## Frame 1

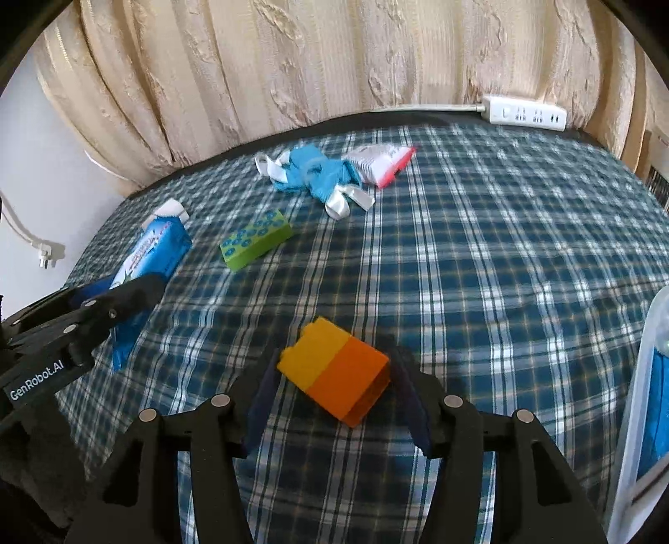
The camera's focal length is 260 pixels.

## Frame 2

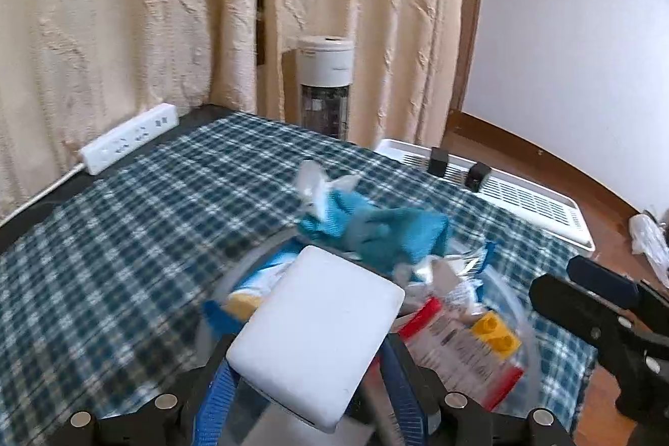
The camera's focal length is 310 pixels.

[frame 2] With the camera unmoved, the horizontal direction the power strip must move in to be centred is right.
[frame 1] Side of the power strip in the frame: right.
